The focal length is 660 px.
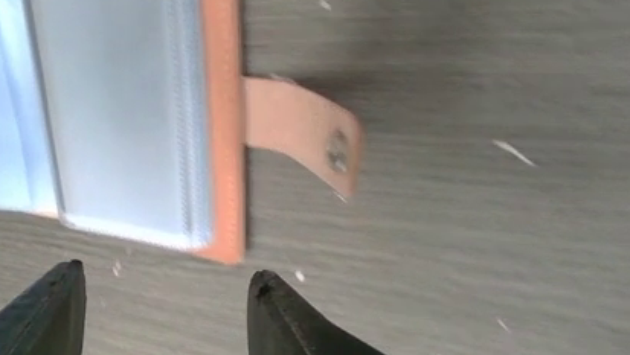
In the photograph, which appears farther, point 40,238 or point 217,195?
point 40,238

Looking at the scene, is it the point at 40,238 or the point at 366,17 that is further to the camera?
the point at 40,238

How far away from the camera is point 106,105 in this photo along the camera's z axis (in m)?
0.207

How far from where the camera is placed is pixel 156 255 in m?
0.239

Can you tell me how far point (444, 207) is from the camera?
191 millimetres

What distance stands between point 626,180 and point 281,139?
0.087 metres

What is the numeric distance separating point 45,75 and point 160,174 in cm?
5.2

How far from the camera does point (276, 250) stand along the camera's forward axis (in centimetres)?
21.7

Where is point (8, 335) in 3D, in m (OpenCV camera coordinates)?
(-0.046, 0.024, 0.093)

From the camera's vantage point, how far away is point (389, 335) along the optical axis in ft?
0.702

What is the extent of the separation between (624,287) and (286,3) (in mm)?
113

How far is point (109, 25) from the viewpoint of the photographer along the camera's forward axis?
0.195 m

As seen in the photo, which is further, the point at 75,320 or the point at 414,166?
the point at 414,166

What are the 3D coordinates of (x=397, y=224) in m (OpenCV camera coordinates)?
(0.022, 0.014, 0.198)

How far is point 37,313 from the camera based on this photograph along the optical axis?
10.5 cm

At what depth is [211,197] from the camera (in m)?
0.210

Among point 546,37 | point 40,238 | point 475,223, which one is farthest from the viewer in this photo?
point 40,238

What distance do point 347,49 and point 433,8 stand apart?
0.079ft

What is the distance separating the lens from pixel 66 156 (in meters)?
0.221

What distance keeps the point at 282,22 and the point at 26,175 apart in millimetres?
116

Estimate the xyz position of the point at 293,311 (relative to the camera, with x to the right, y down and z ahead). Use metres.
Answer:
(-0.004, 0.023, 0.113)

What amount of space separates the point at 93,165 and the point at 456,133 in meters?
0.117

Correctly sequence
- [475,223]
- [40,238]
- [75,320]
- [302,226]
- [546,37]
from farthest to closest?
[40,238] > [302,226] > [475,223] > [546,37] > [75,320]
